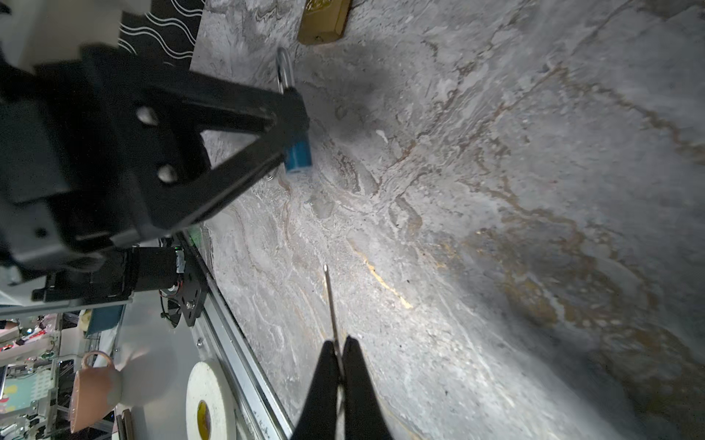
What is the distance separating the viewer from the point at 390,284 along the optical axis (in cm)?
16.8

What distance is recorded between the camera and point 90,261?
9.5 cm

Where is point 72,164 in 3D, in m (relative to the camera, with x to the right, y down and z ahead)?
(-0.084, -0.014, 0.077)

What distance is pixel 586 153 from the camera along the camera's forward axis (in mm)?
110

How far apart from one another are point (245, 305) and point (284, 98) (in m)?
0.242

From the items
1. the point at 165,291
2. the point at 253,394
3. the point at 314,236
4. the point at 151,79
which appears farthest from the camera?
the point at 165,291

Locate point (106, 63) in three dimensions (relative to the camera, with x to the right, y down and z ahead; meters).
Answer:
(-0.077, -0.047, 0.082)

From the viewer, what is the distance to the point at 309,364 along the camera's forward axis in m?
0.209

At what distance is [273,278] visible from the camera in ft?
0.833

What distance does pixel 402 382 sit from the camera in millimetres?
156

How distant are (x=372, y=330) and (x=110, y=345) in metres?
0.929

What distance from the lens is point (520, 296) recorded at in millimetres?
121

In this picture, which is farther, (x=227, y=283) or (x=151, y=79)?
(x=227, y=283)

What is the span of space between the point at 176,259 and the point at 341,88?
1.154ft

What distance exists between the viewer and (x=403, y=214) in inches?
6.52

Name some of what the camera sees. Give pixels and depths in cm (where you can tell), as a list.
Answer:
- brass padlock (324, 18): 21.5 cm
- blue padlock (299, 154): 12.2 cm
- thin metal key (331, 301)

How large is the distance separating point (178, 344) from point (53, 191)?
1.371 feet

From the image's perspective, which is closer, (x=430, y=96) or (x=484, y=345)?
(x=484, y=345)
